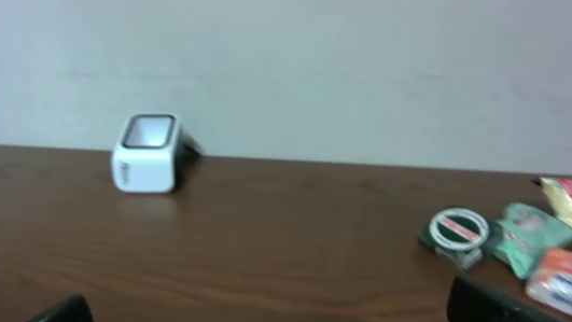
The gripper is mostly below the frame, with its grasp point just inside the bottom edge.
Prompt: How far away from the fingertips is the crinkled turquoise plastic packet @ column 529, row 231 (cm)?
Response: About 41.5 cm

